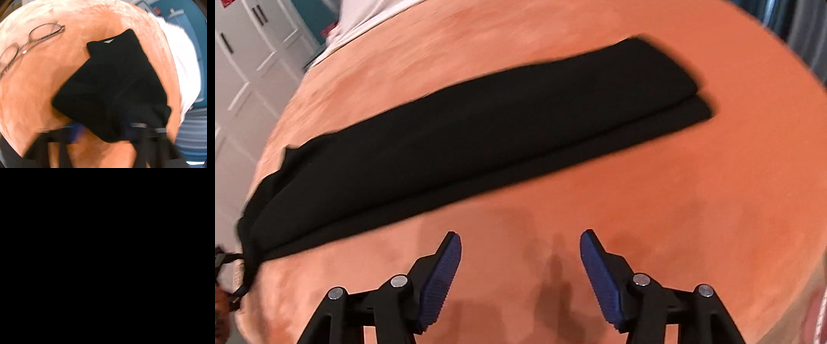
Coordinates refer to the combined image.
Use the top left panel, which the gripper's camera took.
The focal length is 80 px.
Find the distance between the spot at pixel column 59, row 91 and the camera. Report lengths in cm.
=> 10.8 cm.
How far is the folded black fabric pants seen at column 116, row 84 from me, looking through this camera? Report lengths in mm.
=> 136 mm.
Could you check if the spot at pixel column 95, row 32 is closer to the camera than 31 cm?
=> Yes.
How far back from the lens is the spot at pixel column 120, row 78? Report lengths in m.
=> 0.141 m.
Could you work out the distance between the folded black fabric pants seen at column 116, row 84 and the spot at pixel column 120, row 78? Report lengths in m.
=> 0.013 m.
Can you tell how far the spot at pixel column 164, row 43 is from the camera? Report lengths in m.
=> 0.469 m.
